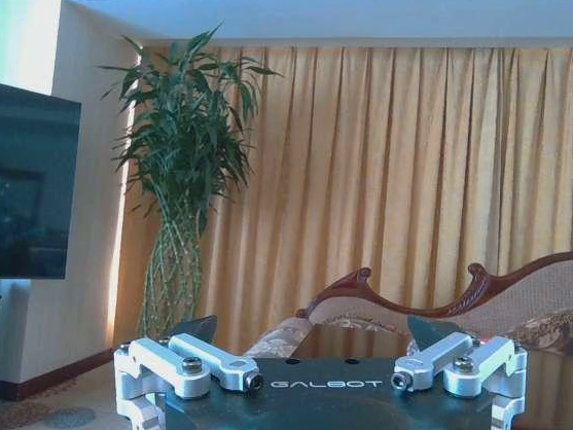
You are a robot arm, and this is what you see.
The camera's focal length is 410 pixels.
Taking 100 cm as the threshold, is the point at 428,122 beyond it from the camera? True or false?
true
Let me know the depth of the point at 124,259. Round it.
Estimated at 295 cm.
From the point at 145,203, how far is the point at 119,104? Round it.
Best guess: 71 cm.
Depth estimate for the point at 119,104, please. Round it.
The point at 119,104 sits about 287 cm away.
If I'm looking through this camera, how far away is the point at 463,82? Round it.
It's 261 cm away.
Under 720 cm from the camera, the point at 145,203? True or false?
true
